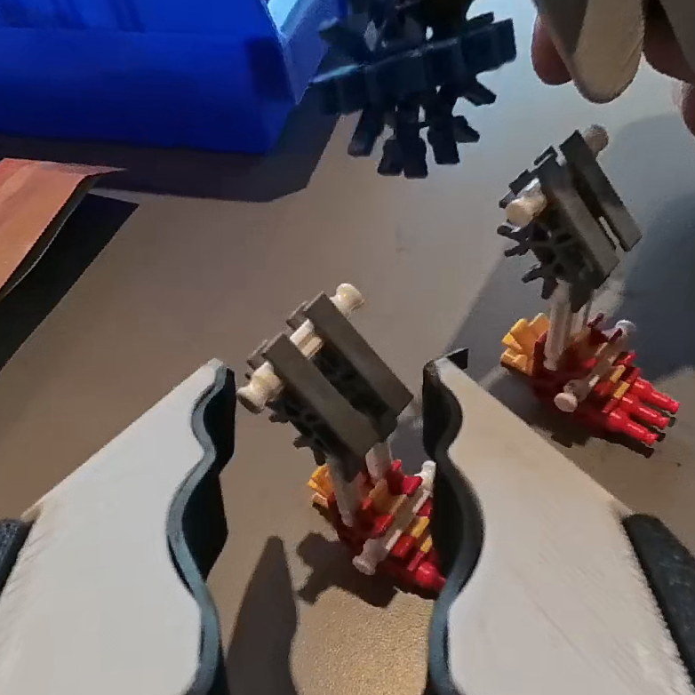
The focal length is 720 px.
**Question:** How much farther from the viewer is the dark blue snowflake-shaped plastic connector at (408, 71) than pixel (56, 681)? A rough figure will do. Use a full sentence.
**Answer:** Subtracting the depth of pixel (56, 681) from that of the dark blue snowflake-shaped plastic connector at (408, 71) gives 6 centimetres.

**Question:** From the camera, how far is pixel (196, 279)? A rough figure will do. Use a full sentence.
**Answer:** Along the camera's viewing axis, pixel (196, 279) is 26 centimetres out.

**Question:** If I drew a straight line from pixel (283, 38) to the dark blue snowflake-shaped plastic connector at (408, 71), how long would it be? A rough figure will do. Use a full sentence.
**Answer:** The actual distance between pixel (283, 38) and the dark blue snowflake-shaped plastic connector at (408, 71) is close to 14 centimetres.

